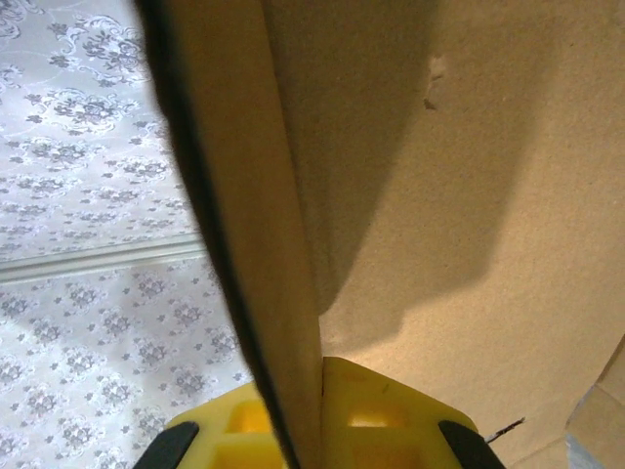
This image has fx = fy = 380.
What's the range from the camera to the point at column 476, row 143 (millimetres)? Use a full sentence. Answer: The scene depth at the point at column 476, row 143 is 85 mm.
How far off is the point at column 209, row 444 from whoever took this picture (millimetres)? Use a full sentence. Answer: The point at column 209, row 444 appears at a camera distance of 58 mm.
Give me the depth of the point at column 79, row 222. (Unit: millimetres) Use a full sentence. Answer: The point at column 79, row 222 sits 571 mm from the camera.
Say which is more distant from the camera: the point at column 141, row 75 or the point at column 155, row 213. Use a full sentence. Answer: When the point at column 141, row 75 and the point at column 155, row 213 are compared by camera distance, the farther is the point at column 155, row 213.
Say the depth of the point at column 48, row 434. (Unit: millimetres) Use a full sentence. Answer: The depth of the point at column 48, row 434 is 627 mm.
